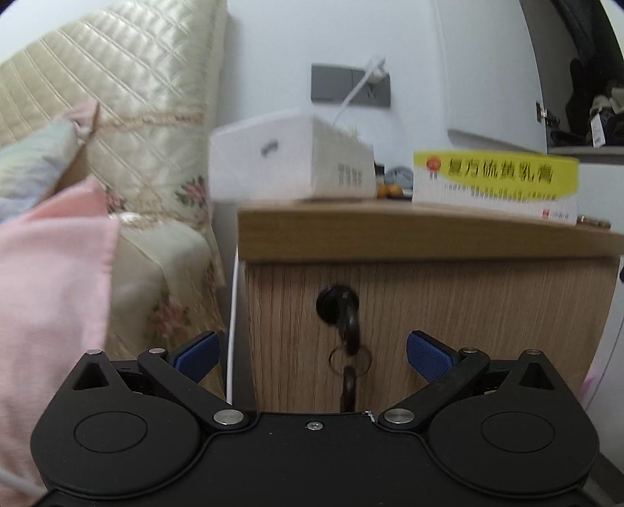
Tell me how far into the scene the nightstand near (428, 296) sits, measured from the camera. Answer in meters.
Roughly 0.15m from the viewpoint.
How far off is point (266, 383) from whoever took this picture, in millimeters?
Estimated at 153mm.
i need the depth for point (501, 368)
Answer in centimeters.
Point (501, 368) sits about 8cm away.
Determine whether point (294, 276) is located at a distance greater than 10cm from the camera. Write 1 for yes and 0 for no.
1
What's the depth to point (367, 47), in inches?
I'd estimate 20in.
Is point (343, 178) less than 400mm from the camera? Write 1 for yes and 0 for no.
1
